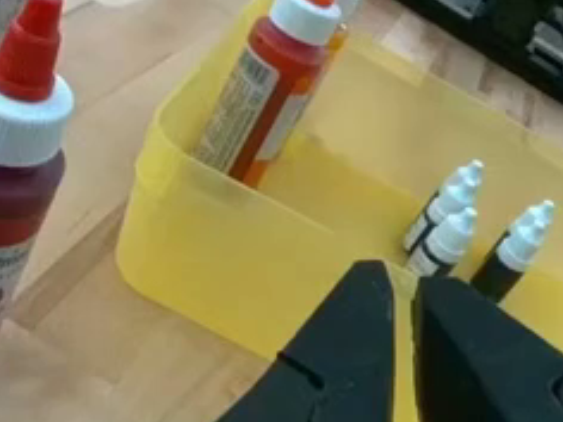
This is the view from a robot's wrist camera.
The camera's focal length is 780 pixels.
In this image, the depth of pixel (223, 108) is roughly 0.353 m.
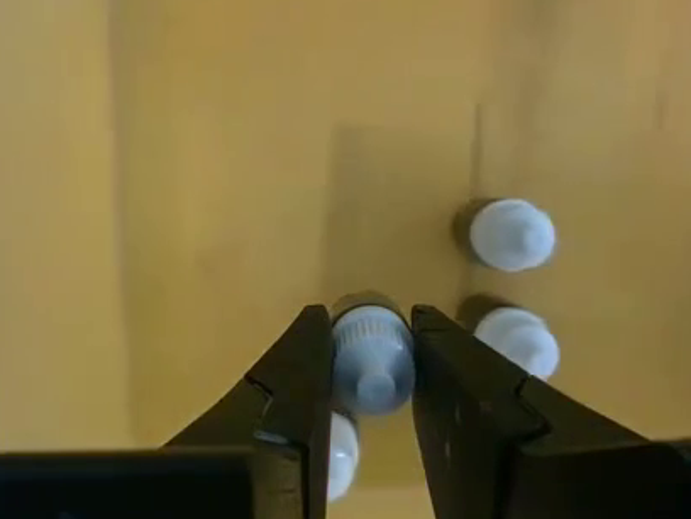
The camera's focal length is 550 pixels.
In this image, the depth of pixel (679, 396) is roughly 0.175 m.
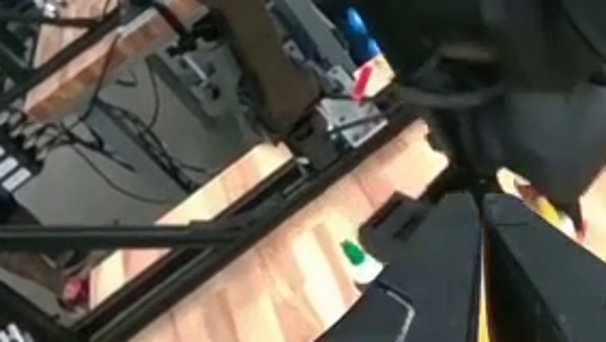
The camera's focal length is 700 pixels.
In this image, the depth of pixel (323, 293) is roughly 0.716 m.
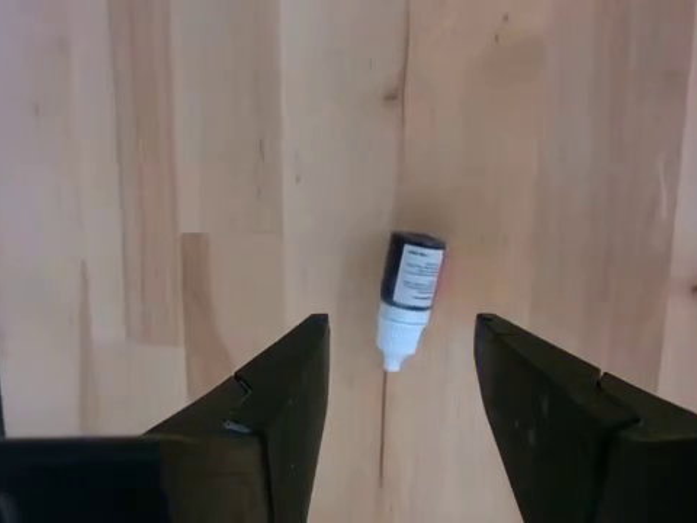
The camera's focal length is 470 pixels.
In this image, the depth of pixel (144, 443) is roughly 0.035 m.
